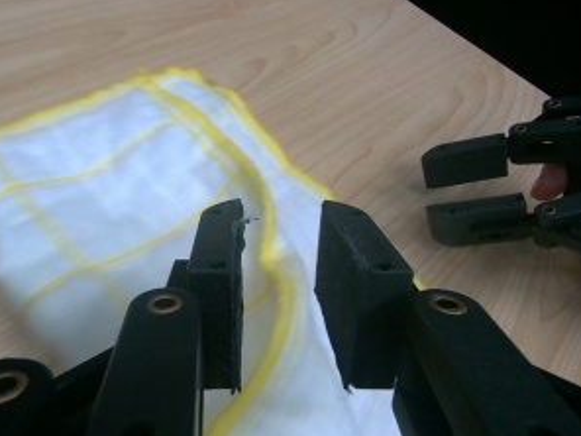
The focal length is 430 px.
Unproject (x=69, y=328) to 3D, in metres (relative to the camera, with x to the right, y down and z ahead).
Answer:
(-0.080, 0.040, 0.145)

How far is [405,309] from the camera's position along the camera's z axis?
7.7 cm

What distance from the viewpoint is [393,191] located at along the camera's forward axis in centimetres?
25.2

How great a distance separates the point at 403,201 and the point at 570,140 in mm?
81

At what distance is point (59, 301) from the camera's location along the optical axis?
0.15m

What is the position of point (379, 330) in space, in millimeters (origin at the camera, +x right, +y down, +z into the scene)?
(16, 21, 79)

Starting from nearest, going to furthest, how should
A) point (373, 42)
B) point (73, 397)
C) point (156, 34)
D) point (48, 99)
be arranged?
point (73, 397) → point (48, 99) → point (156, 34) → point (373, 42)

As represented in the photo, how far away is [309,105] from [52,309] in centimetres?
19.3

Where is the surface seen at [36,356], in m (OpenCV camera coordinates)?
(-0.087, 0.048, 0.136)

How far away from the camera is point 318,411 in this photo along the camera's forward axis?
0.505 feet

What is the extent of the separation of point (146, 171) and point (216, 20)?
0.512ft

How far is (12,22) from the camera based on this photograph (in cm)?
23.0

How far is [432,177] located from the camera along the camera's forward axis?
24.1 cm

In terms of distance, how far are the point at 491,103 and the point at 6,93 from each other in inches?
13.40

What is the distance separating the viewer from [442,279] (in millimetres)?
224

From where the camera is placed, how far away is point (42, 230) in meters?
0.16

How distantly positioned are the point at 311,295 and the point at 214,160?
85 millimetres

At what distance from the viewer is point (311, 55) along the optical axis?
312 mm

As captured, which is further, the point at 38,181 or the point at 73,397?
the point at 38,181

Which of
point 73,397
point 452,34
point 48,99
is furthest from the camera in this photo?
point 452,34

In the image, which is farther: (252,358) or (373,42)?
(373,42)

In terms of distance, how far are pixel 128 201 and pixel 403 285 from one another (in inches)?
5.65
